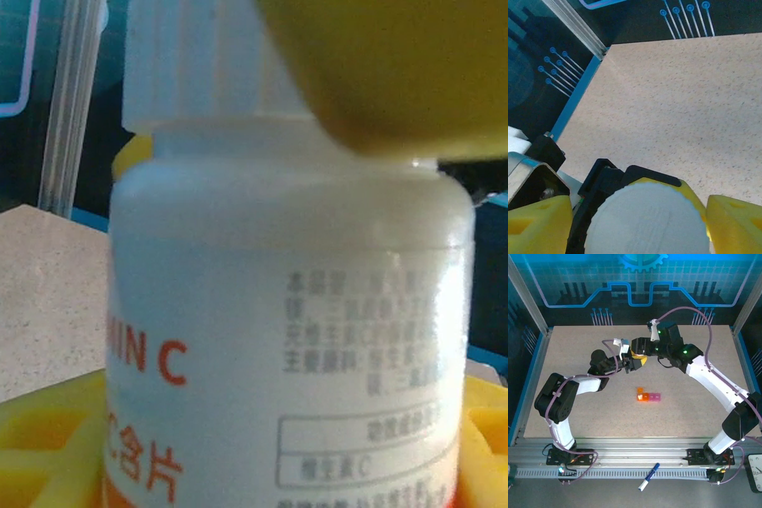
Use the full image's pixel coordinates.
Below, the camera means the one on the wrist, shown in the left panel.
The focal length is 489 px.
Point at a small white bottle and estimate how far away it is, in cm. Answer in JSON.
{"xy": [292, 320], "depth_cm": 4.7}
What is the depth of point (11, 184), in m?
0.680
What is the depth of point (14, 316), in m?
0.482
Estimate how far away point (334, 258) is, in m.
0.047
